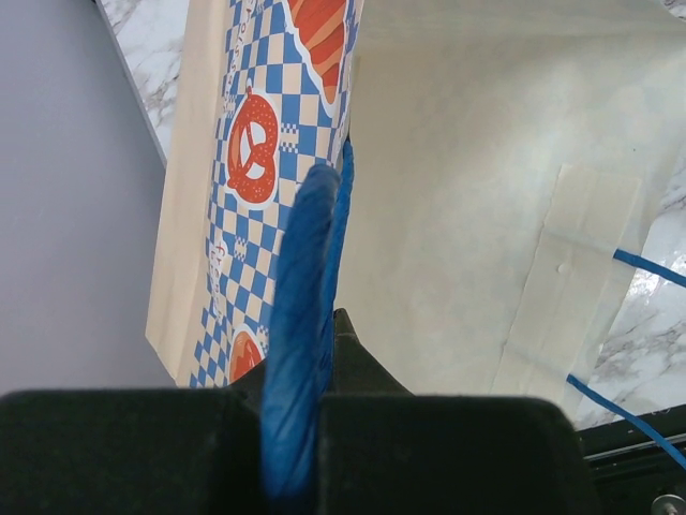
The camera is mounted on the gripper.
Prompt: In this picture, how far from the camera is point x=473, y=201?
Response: 354 mm

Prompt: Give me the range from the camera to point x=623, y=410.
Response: 379 mm

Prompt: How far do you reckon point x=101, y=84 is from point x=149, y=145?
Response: 88 mm

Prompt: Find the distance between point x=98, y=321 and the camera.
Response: 370 mm

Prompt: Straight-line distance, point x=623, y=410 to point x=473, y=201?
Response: 238 mm

